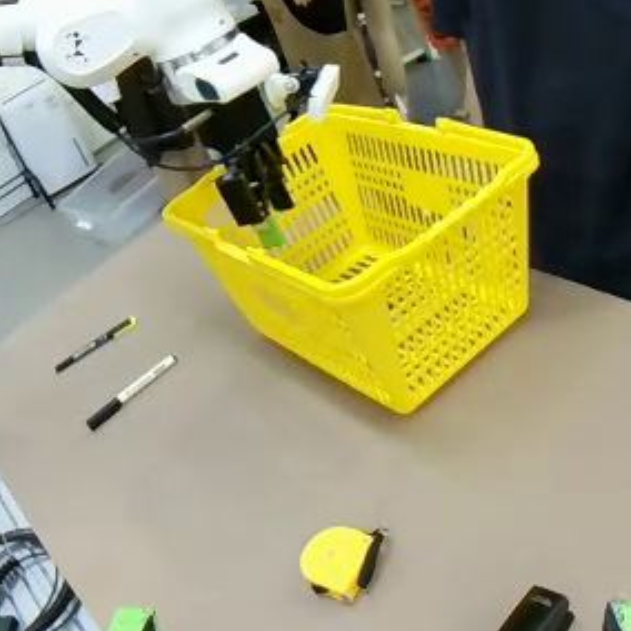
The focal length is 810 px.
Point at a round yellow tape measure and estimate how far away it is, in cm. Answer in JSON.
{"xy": [338, 556], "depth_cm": 65.2}
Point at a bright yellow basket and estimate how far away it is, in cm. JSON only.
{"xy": [398, 278], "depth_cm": 65.8}
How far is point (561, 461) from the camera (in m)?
0.68
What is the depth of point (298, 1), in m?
2.10
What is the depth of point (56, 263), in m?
3.50
